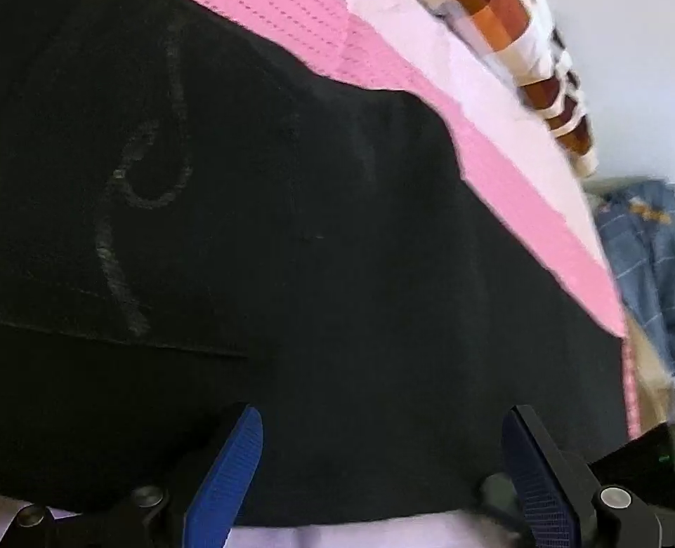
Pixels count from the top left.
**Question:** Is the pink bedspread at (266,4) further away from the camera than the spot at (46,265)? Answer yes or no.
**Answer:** Yes.

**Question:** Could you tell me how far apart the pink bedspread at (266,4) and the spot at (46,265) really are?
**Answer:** Approximately 219mm.

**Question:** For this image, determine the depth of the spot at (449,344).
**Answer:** Approximately 224mm.

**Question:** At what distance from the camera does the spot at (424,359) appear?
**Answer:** Approximately 207mm.

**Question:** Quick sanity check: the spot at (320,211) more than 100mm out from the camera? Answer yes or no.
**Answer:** Yes.

